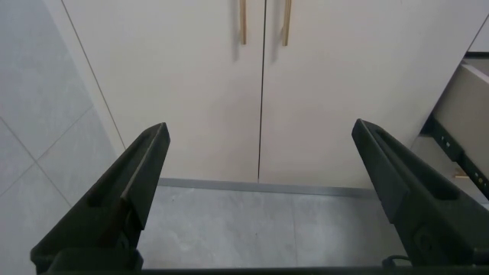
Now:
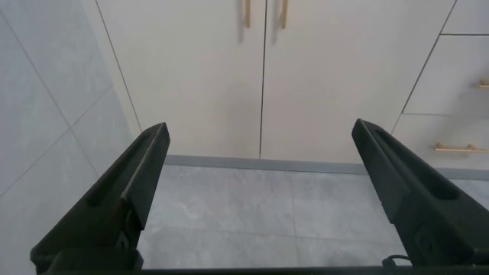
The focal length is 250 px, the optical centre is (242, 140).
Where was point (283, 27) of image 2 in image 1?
[284, 44]
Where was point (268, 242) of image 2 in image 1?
out of view
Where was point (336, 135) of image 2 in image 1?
[343, 160]
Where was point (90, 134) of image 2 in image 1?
[64, 165]
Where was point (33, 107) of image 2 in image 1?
out of view
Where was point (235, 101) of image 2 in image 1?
[230, 124]
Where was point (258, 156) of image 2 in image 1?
[257, 180]
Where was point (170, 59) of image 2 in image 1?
[156, 79]
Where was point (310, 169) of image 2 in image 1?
[313, 192]
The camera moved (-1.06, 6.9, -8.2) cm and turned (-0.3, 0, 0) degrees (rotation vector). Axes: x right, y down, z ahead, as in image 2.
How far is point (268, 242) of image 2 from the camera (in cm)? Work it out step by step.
Match in image 1: out of view, so can't triangulate
Estimated depth ≈ 78.9 cm
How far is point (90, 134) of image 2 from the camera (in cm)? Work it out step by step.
Match in image 1: (64, 165)
Lens distortion: small
Corrected for the turn = (64, 165) rotated by (0.3, 0, 0) degrees = (64, 164)
Parallax in y = 164 - 134 = 30 px
Pixels from centre = 164 - 140 = 24 px
Depth = (focal length × move down - pixels from centre × move ahead) / parallax = (250 × 6.9 - 24 × (-8.2)) / 30 = (1725 - (-196.8)) / 30 = 1921.8 / 30 = 64.1 cm
